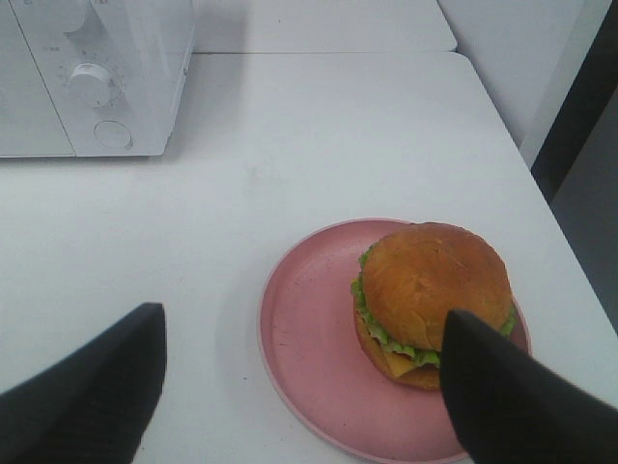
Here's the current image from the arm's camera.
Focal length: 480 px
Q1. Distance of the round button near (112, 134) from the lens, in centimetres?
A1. around 49.7 centimetres

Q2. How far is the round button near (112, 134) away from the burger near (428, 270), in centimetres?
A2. around 35.2 centimetres

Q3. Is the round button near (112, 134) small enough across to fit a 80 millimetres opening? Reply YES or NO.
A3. YES

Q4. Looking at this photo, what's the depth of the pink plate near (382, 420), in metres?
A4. around 0.343 metres

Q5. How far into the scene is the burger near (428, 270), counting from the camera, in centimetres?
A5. around 31.8 centimetres

